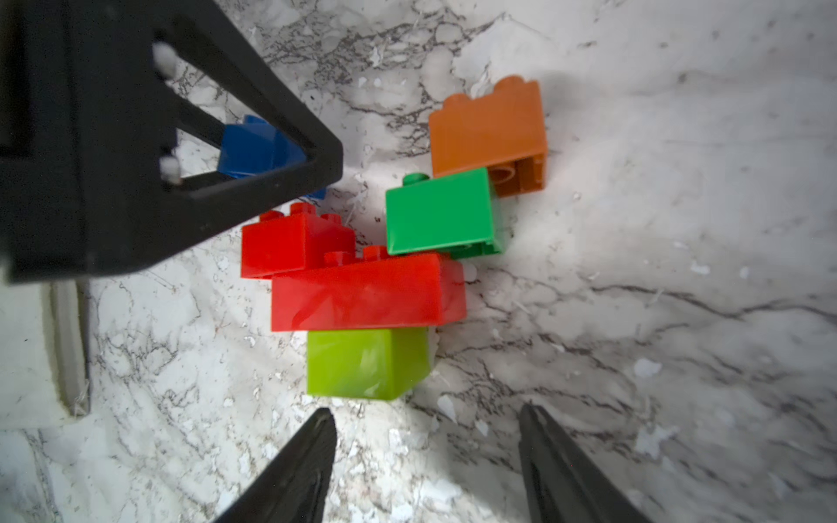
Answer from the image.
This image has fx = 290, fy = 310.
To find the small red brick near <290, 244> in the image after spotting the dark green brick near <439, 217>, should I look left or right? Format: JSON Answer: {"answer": "left"}
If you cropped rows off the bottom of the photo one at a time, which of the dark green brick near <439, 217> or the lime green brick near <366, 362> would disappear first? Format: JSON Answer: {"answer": "the lime green brick"}
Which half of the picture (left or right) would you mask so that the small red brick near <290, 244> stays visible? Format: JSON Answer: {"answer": "right"}
